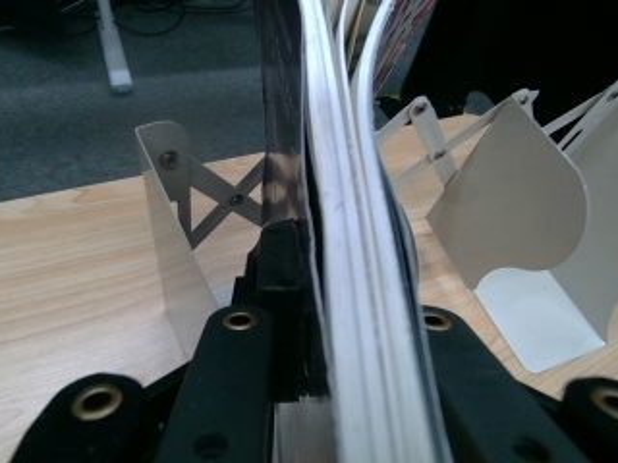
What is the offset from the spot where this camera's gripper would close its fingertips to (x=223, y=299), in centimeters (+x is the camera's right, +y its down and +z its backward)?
(-6.5, 4.4, -20.0)

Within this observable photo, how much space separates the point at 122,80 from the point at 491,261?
1410 mm

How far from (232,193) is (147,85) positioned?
1.397 meters

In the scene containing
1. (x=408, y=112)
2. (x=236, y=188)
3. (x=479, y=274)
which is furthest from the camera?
(x=479, y=274)

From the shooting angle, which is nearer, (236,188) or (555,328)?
(236,188)

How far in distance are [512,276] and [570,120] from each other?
139mm

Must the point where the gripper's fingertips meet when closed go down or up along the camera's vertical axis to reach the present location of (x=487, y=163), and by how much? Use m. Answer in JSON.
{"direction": "up", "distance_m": 0.056}

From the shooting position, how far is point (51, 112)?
1.267m

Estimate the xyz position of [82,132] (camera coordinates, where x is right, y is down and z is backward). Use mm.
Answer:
(-711, -312, -1248)

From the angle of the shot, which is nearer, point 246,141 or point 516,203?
point 516,203

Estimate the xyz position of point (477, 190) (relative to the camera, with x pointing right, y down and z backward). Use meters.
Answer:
(0.124, -0.031, -0.323)

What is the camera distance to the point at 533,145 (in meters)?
0.267

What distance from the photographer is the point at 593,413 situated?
0.058 metres

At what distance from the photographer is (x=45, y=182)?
1.114 metres

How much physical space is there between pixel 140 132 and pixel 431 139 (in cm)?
20.0

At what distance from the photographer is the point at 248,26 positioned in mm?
1784

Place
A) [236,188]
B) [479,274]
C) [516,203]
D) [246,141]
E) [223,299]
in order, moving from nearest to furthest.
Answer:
[236,188], [516,203], [223,299], [479,274], [246,141]

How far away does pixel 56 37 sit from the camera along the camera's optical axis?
58.75 inches

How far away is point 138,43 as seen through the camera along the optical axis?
1.571 metres

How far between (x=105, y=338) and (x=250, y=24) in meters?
1.810

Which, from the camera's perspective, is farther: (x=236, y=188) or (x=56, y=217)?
(x=56, y=217)

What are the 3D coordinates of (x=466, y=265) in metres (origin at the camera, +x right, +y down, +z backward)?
(0.128, 0.028, -0.357)

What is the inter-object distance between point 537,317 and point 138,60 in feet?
5.182

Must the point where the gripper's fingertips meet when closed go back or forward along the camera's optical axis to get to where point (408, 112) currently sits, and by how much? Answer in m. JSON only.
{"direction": "forward", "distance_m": 0.147}

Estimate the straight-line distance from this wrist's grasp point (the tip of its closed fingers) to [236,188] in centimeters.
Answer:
13.4

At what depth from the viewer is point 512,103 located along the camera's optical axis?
274 millimetres

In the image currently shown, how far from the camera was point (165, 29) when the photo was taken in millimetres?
1657
